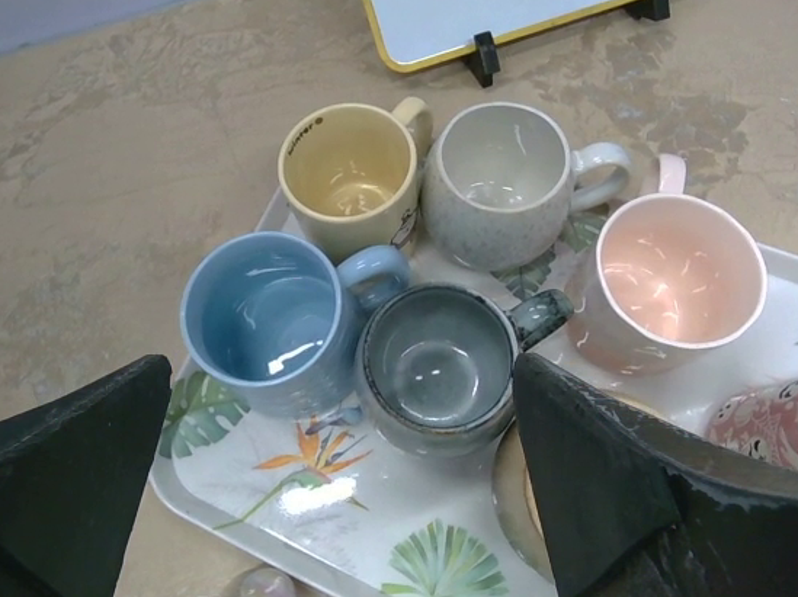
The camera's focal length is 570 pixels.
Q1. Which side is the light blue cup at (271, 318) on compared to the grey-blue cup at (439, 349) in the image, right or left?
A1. left

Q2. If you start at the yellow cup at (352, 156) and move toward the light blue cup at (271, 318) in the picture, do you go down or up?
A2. down

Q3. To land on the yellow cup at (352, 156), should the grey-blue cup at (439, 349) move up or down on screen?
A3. up

